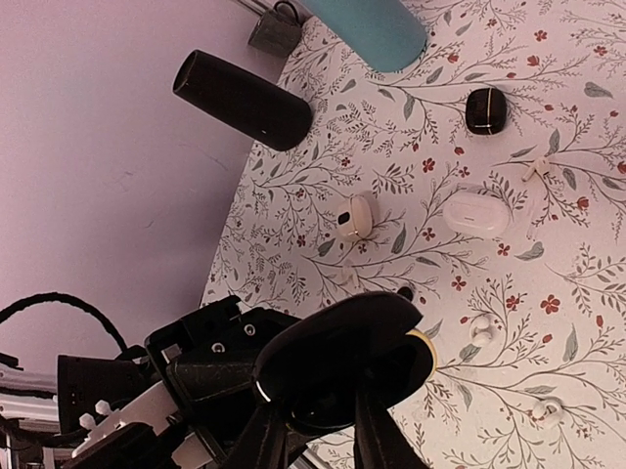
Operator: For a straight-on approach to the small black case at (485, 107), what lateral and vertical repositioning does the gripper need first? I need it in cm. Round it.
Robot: 17cm right; 8cm up
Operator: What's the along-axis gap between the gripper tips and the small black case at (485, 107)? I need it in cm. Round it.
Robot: ~25cm
